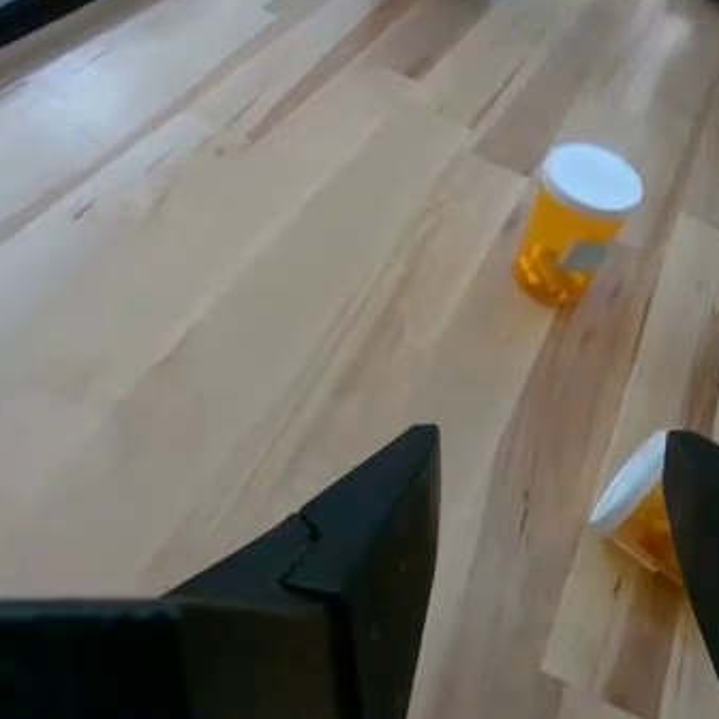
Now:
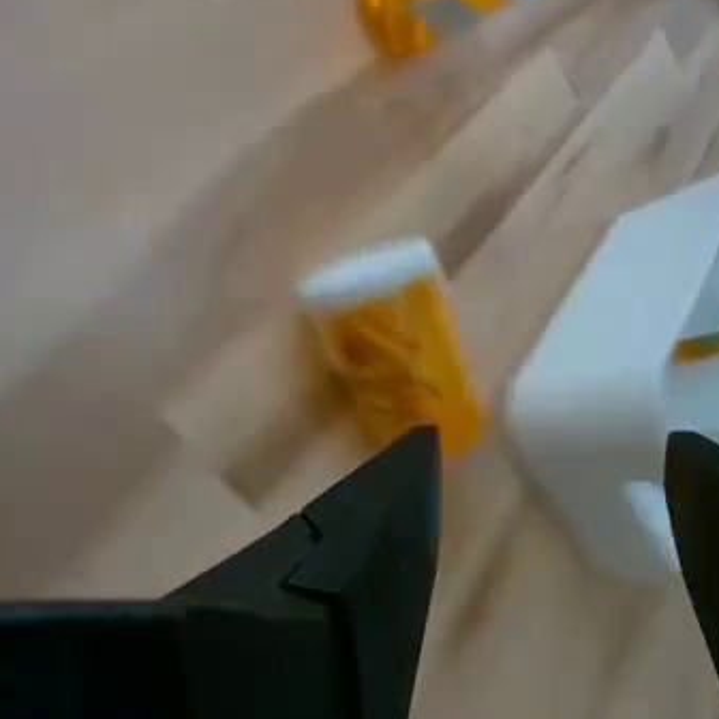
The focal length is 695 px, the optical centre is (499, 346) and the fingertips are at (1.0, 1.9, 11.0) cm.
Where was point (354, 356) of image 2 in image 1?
[655, 552]
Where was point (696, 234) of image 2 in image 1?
out of view
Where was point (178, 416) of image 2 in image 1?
[553, 663]
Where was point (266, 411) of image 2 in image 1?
[617, 629]
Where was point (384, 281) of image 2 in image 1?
[646, 479]
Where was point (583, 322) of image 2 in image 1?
out of view
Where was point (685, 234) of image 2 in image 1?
out of view
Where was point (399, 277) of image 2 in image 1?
[655, 470]
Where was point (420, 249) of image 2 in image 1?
[662, 438]
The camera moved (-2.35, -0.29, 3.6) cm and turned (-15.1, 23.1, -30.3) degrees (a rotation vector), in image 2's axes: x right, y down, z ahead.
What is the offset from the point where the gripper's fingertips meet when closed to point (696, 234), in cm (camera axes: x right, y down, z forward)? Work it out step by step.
Match in image 1: out of view, so can't triangulate
Depth ≈ 31.0 cm
Right of the camera = (x − centre x) × depth ÷ focal length = (696 − 499) × 31.0 ÷ 695 = 8.8 cm
Down from the camera = (y − centre y) × depth ÷ focal length = (234 − 346) × 31.0 ÷ 695 = -5.0 cm
Offset = (right, down, depth) − fingertips = (8.8, -5.0, 31.0) − (1.0, 1.9, 11.0) = (7.8, -6.9, 20.0) cm
Is that point where the fingertips would close? no
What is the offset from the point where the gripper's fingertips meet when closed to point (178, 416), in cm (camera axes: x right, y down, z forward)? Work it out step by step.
Match in image 1: (553, 663)
Lens distortion: small
Corrected for the turn = (553, 663) rotated by (15.1, -23.1, 30.3) degrees = (157, 395)
Parallax in x = 157 − 178 = -21 px
Pixels from centre = 157 − 499 = -342 px
Depth = (focal length × move right − pixels from centre × move ahead) ÷ parallax = (695 × (-2.35) − (-342) × 3.6) ÷ (-21) = (-1633.25 − (-1231.2)) ÷ (-21) = -402.05 ÷ (-21) = 19.1 cm
Right of the camera = (x − centre x) × depth ÷ focal length = (178 − 499) × 19.1 ÷ 695 = -8.8 cm
Down from the camera = (y − centre y) × depth ÷ focal length = (416 − 346) × 19.1 ÷ 695 = 1.9 cm
Offset = (right, down, depth) − fingertips = (-8.8, 1.9, 19.1) − (1.0, 1.9, 11.0) = (-9.8, 0.0, 8.1) cm
Is that point where the fingertips would close? no
